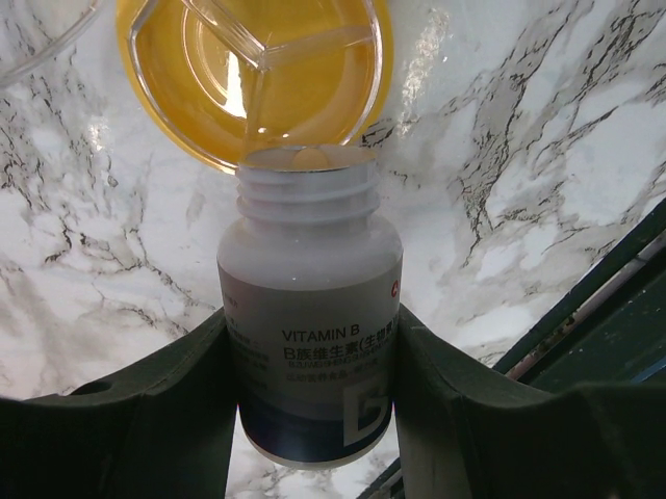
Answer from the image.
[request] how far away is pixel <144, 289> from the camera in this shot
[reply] Approximately 19.8 cm.
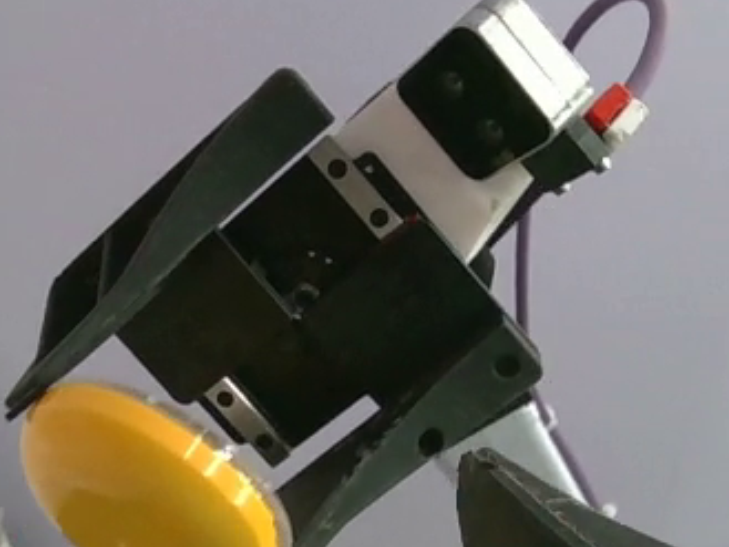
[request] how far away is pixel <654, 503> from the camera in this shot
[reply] Approximately 84.6 cm.
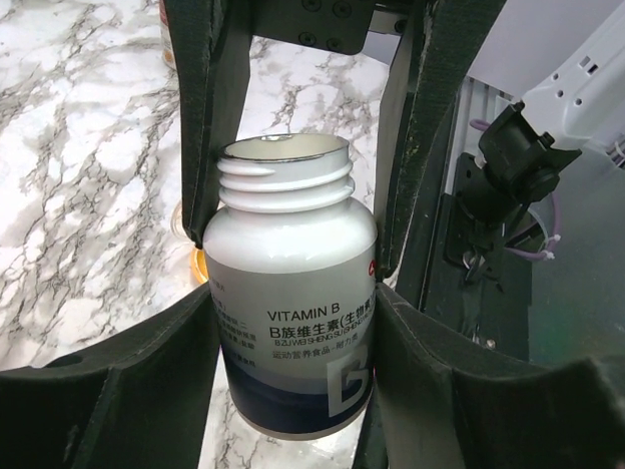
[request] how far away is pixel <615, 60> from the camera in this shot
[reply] Approximately 31.9 cm.
